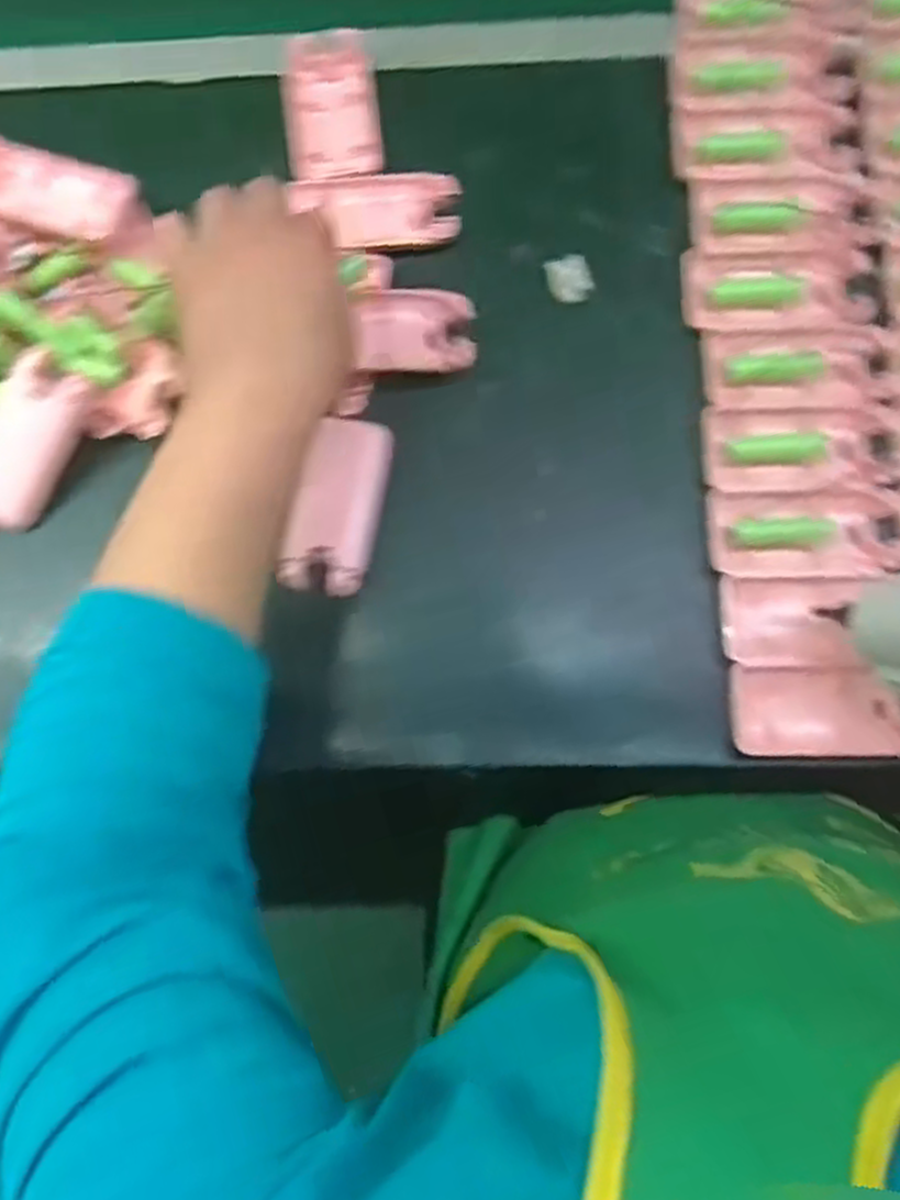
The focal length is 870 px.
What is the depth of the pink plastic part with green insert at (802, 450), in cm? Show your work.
Endpoints: (702, 450), (878, 449)
Real span ≈ 9.1 cm
Span in the image = √((878 - 702)² + (450 - 449)²) = 176 px
Distance = focal length × real span / span in the image = 870 × 9.1 / 176 = 45.0 cm
